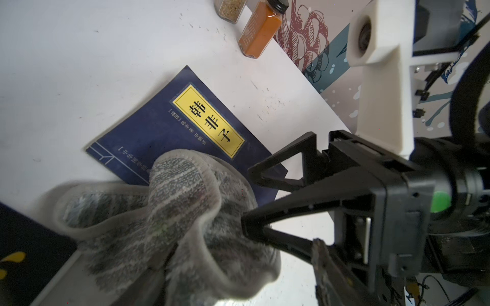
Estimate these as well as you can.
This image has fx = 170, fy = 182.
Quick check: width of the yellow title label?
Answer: approximately 30 mm
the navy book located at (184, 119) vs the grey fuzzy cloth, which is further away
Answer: the navy book
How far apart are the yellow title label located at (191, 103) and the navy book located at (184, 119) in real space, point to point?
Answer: approximately 20 mm
